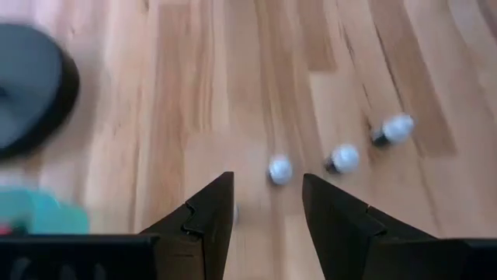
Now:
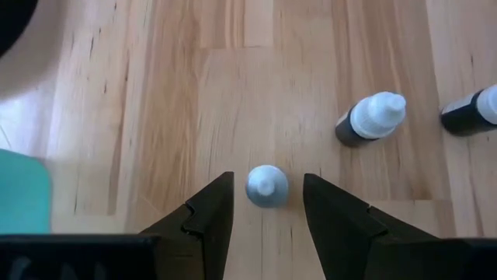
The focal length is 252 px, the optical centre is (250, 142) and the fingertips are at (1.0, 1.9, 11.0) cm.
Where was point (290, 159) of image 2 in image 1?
[243, 197]
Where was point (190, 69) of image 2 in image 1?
[179, 146]
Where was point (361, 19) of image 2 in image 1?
[279, 111]
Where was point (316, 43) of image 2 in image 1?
[254, 127]
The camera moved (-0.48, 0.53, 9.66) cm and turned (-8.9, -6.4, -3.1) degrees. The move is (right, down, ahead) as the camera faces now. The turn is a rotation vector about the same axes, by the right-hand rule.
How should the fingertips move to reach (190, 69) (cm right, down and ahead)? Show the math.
Match in image 1: (179, 146)
Lens distortion: small
Corrected for the turn = (179, 146) rotated by (8.9, 6.4, 3.1) degrees = (209, 104)
Disparity in y = 104 - 69 = 35 px
Pixels from centre = 104 - 142 = -38 px
Depth = (focal length * move down - pixels from centre * move ahead) / disparity = (252 * 0.53 - (-38) * 9.66) / 35 = (133.56 - (-367.08)) / 35 = 500.64 / 35 = 14.3 cm
Right of the camera = (x - centre x) * depth / focal length = (190 - 250) * 14.3 / 252 = -3.4 cm
Down from the camera = (y - centre y) * depth / focal length = (69 - 142) * 14.3 / 252 = -4.1 cm
From the fingertips = (right, down, depth) - fingertips = (-3.4, -4.1, 14.3) - (1.0, 1.9, 11.0) = (-4.4, -6.0, 3.3) cm
Between the fingers? no
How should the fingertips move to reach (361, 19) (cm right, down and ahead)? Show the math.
Match in image 1: (279, 111)
Lens distortion: small
Corrected for the turn = (279, 111) rotated by (8.9, 6.4, 3.1) degrees = (312, 72)
Disparity in y = 72 - 19 = 53 px
Pixels from centre = 72 - 142 = -70 px
Depth = (focal length * move down - pixels from centre * move ahead) / disparity = (252 * 0.53 - (-70) * 9.66) / 53 = (133.56 - (-676.2)) / 53 = 809.76 / 53 = 15.3 cm
Right of the camera = (x - centre x) * depth / focal length = (361 - 250) * 15.3 / 252 = 6.7 cm
Down from the camera = (y - centre y) * depth / focal length = (19 - 142) * 15.3 / 252 = -7.5 cm
From the fingertips = (right, down, depth) - fingertips = (6.7, -7.5, 15.3) - (1.0, 1.9, 11.0) = (5.7, -9.4, 4.3) cm
Between the fingers? no
